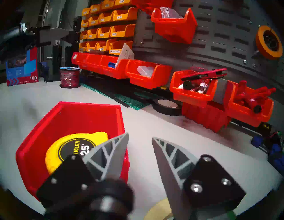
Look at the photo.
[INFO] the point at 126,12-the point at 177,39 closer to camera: The point at 177,39.
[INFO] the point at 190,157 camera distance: 3.0 in.
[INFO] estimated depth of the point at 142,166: 6.8 in.
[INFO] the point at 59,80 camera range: 21.5 in.
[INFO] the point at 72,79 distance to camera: 18.1 in.
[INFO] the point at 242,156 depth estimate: 8.6 in.
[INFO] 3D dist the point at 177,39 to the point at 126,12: 12.7 in.
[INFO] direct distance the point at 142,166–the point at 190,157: 4.6 in.
